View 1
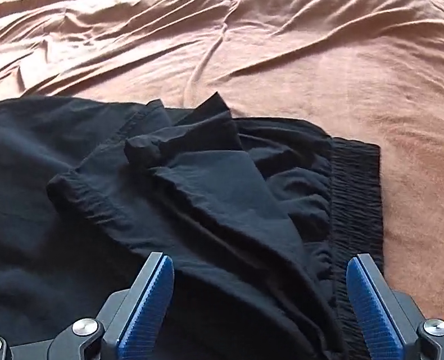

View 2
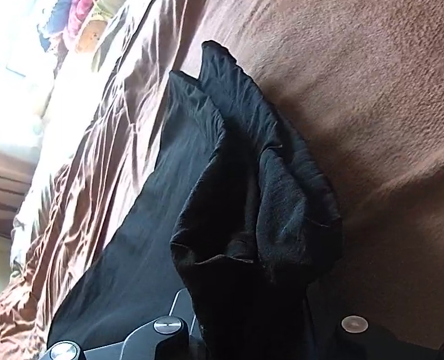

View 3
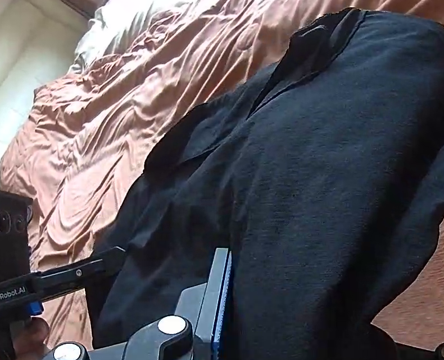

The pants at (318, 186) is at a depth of 10.0 cm.
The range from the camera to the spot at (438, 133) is 9.7 cm.
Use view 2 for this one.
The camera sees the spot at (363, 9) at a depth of 18.1 cm.
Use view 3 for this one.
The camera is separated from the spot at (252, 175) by 12.2 cm.
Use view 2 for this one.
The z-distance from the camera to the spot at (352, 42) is 18.3 cm.
